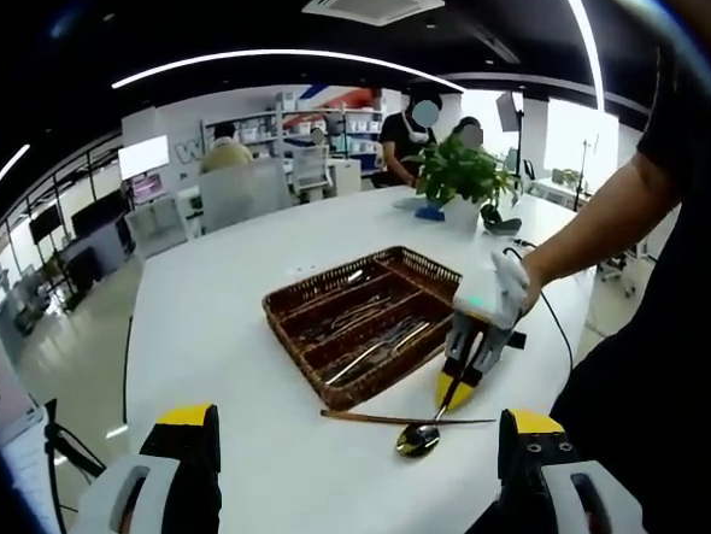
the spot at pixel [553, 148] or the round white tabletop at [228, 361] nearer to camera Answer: round white tabletop at [228, 361]
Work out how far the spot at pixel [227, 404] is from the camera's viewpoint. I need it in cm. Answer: 29.2
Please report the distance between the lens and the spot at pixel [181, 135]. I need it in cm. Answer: 335.4
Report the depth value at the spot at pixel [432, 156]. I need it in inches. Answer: 31.6
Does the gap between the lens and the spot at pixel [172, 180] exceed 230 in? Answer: no
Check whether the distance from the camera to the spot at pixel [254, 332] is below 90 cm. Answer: yes
